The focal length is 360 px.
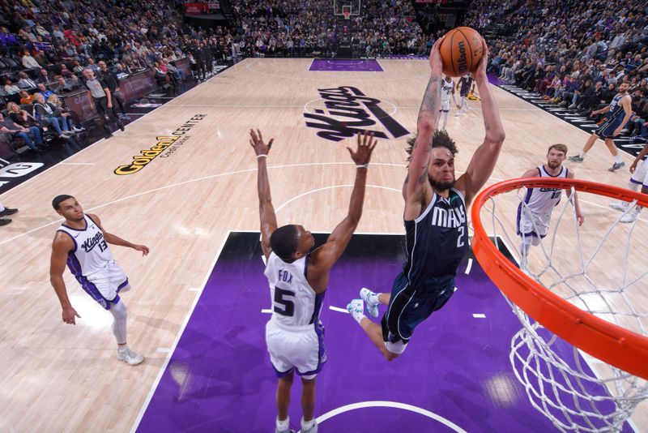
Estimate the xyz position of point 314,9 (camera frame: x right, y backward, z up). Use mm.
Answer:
(-750, -28812, 16653)

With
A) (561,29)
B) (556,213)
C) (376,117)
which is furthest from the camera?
(561,29)

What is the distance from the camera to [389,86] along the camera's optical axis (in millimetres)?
15570

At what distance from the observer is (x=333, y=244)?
2271 mm

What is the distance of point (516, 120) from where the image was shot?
37.3 feet

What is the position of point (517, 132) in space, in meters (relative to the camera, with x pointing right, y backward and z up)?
(5.52, -10.23, 2.40)

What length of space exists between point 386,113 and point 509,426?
1000 cm

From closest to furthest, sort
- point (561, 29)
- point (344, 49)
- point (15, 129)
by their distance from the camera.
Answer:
point (15, 129) → point (561, 29) → point (344, 49)

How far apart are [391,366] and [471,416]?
0.80m

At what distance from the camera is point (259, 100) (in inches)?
525

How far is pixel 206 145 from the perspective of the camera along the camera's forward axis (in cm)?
914

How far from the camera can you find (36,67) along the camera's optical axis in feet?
38.9

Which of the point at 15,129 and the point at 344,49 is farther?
the point at 344,49

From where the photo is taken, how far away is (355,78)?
56.3 feet

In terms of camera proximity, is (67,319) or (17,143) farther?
(17,143)

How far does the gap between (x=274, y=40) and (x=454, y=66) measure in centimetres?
2474

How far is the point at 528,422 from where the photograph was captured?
3.10 metres

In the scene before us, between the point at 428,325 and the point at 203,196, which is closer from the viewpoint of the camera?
the point at 428,325

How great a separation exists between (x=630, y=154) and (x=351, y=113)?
24.3ft

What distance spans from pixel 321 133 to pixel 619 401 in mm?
8704

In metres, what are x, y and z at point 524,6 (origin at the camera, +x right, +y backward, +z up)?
(14.66, -26.19, 15.31)

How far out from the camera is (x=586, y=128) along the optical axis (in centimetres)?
1066

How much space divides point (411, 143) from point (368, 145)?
102cm
